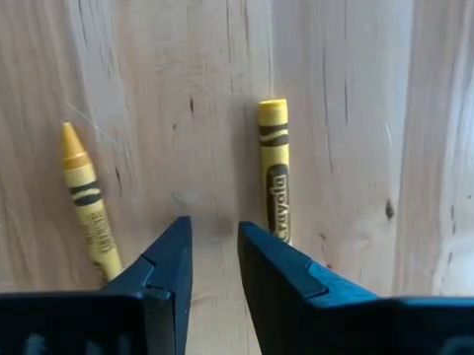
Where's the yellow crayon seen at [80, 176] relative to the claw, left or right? left
